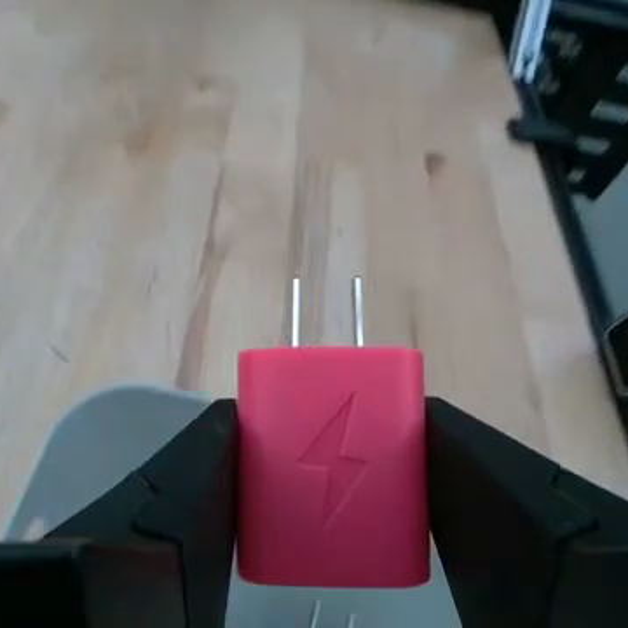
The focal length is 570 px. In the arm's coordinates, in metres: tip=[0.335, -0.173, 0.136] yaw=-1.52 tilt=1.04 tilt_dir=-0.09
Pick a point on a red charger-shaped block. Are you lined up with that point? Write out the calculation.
Red charger-shaped block: pixel (330, 407)
Where the gripper would land, going straight down: (323, 419)
Offset right in the image ≈ -0.004 m
Offset up in the image ≈ -0.006 m, after correcting for the viewing angle (in raw pixels, the point is above the landing spot)
Image right, in the arm's axes = (cos(yaw), sin(yaw)) = (cos(-1.52), sin(-1.52)) = (0.051, -0.999)
Image up, in the arm's axes = (-sin(yaw), cos(yaw)) = (0.999, 0.051)
Move = offset right * image right + offset up * image up = -0.004 * (0.051, -0.999) + (-0.006) * (0.999, 0.051) = (-0.006, 0.004) m
New position = tip + move = (0.335, -0.173) + (-0.006, 0.004) = (0.329, -0.169) m
Distance to move = sqrt((-0.006)^2 + 0.004^2) = 0.007 m
Lined up (within 0.02 m)? 0.007 < 0.02, so yes
